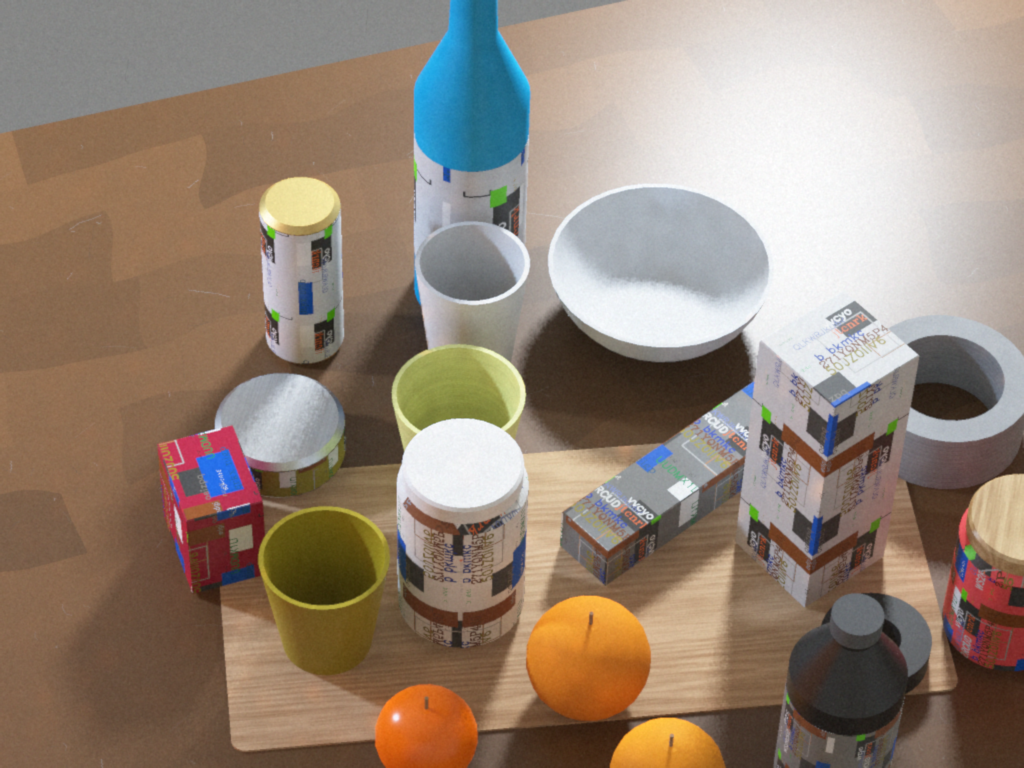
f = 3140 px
In this image, the depth of the can at (286, 432) is roughly 2.05 metres.
Of the spot at (855, 252) and the spot at (862, 410), the more distant from the viewpoint is the spot at (855, 252).
From the lens, the spot at (867, 578) is about 2.02 metres away.
The camera is separated from the cup at (323, 575) by 1.98 metres.
The spot at (590, 322) lies at roughly 2.10 metres from the camera.
The jar at (462, 533) sits 1.89 metres from the camera.
In this image, the depth of the spot at (922, 413) is roughly 2.12 metres.
Relative to the camera, the spot at (583, 285) sits at a depth of 2.17 metres.
